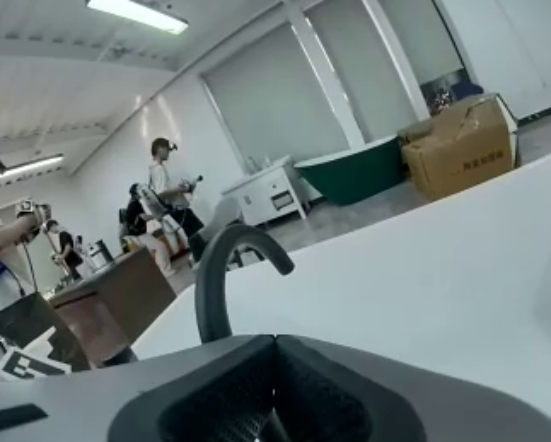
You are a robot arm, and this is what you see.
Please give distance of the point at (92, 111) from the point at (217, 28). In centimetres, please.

243 cm

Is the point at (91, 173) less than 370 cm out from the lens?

No

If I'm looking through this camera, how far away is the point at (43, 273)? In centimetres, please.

416 cm

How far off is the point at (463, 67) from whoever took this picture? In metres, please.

2.63 m

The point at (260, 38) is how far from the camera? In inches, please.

126 in

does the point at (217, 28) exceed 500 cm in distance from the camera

No

